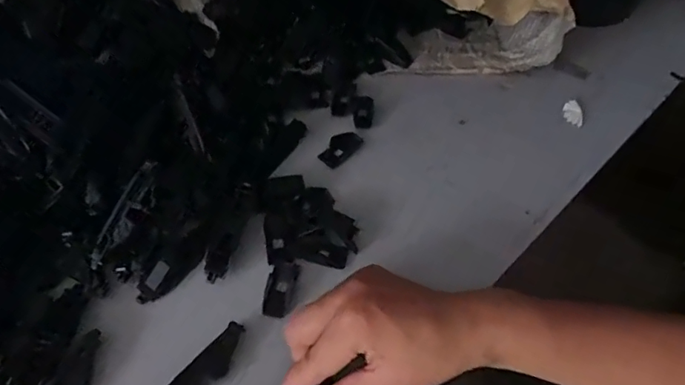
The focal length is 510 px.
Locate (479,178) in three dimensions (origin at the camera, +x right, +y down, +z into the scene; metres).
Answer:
(0.116, -0.012, 0.429)

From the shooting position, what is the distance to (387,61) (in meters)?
0.50

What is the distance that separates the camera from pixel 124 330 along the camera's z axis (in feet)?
1.11

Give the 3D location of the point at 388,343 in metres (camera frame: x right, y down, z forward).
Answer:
(0.025, 0.083, 0.278)

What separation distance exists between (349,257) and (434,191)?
0.312 ft

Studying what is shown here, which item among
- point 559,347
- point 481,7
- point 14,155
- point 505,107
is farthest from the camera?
point 505,107

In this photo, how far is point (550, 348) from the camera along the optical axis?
29.5cm

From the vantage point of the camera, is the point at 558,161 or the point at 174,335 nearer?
the point at 174,335

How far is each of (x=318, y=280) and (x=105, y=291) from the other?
0.477 feet

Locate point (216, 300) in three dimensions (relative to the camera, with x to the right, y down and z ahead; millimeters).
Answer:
(-87, 75, 350)

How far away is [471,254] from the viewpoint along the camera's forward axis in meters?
0.39

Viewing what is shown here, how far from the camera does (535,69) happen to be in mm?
493

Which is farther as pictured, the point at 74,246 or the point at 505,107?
the point at 505,107

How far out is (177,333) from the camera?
341 millimetres

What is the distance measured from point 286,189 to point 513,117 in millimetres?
228

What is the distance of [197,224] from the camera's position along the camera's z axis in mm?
362

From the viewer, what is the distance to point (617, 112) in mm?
480

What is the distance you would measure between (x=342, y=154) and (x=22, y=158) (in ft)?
0.76

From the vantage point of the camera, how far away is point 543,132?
466 millimetres

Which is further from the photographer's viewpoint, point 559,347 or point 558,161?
point 558,161

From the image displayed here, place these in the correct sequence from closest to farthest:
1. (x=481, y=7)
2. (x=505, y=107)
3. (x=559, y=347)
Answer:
(x=559, y=347) < (x=481, y=7) < (x=505, y=107)

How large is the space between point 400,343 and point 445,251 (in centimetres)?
12.6

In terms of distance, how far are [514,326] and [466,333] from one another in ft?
0.10
